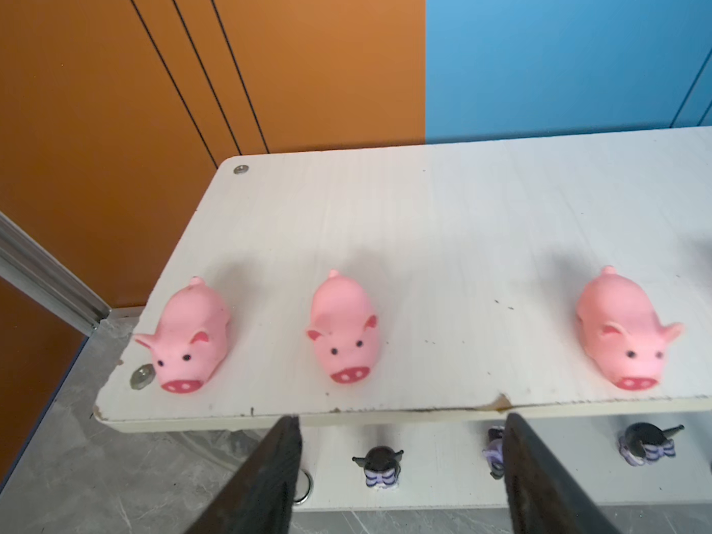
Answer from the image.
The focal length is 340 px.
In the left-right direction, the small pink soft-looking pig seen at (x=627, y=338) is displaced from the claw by 0.096 m right.
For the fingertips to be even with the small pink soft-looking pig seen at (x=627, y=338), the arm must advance 0.047 m.
